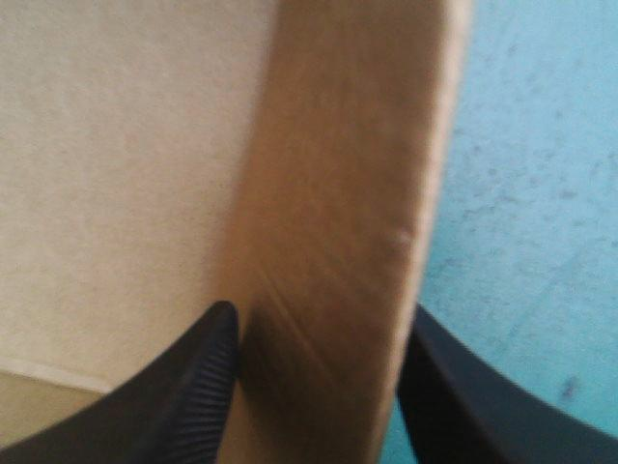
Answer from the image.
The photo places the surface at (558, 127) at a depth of 17.3 centimetres.
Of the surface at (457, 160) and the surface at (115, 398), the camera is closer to the surface at (115, 398).
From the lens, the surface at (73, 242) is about 18.1 centimetres away.
